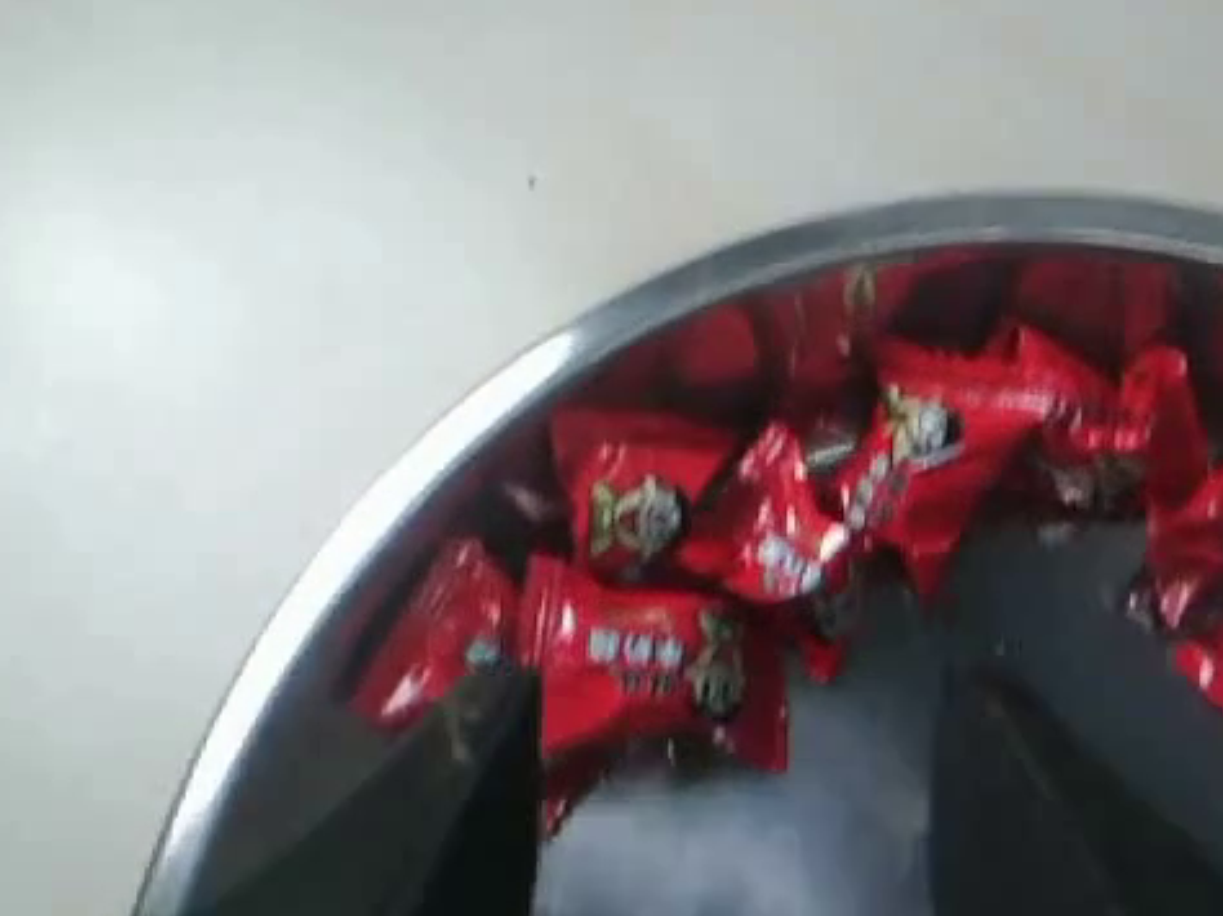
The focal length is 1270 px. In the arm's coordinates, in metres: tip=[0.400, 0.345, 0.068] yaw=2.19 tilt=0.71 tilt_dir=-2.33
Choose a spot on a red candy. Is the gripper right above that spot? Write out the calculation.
Red candy: at (452, 630)
Spot straight below the gripper: (822, 797)
Offset right in the image ≈ -0.053 m
Offset up in the image ≈ 0.023 m
Image right, in the arm's axes = (cos(yaw), sin(yaw)) = (cos(2.19), sin(2.19)) = (-0.580, 0.814)
Image up, in the arm's axes = (-sin(yaw), cos(yaw)) = (-0.814, -0.580)
Move = offset right × image right + offset up × image up = -0.053 × (-0.580, 0.814) + 0.023 × (-0.814, -0.580) = (0.012, -0.056) m
Goal = tip + move = (0.400, 0.345) + (0.012, -0.056) = (0.412, 0.289) m
Length of the move = √(0.012² + (-0.056)²) = 0.057 m
Lined up (within 0.02 m)? 0.057 ≥ 0.02, so no
